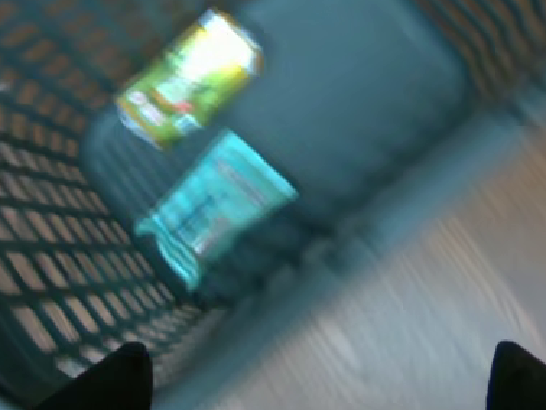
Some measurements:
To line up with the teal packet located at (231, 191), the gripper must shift left.
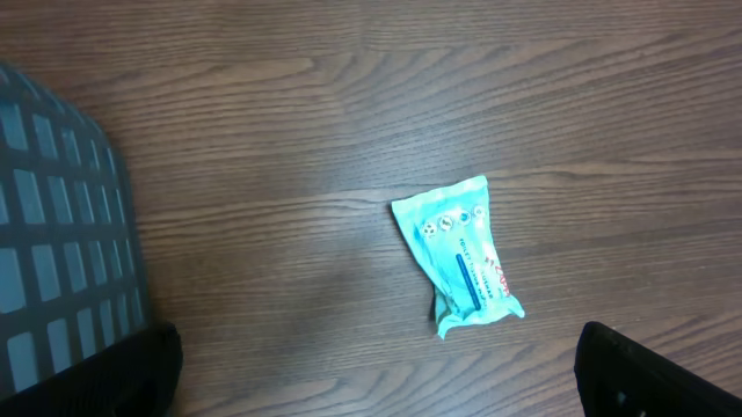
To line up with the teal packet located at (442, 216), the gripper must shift right.
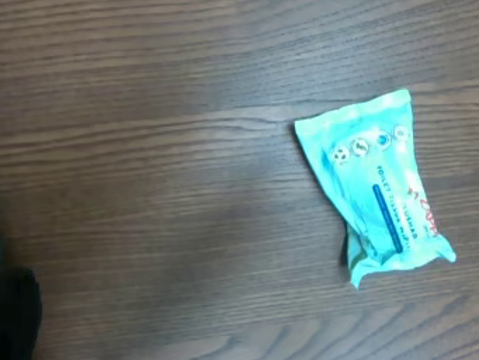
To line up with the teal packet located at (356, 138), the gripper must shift right.
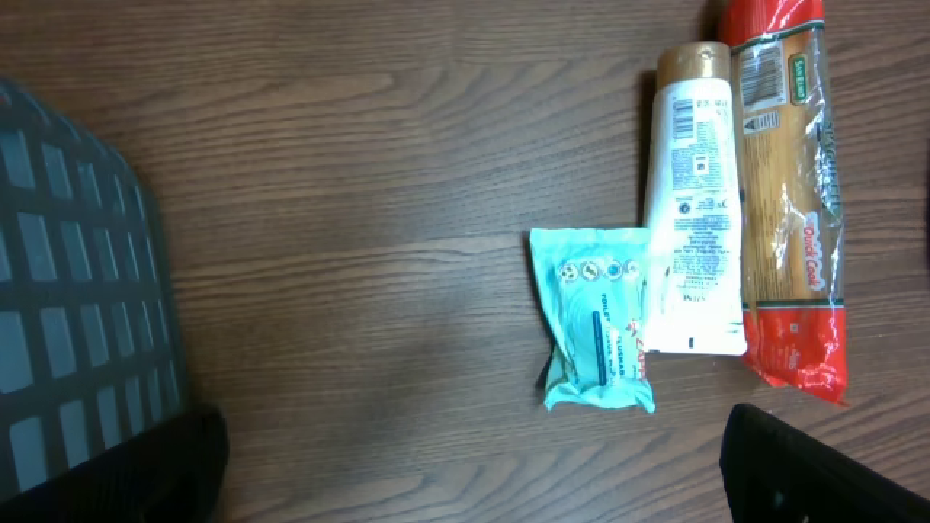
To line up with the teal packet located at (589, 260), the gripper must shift right.
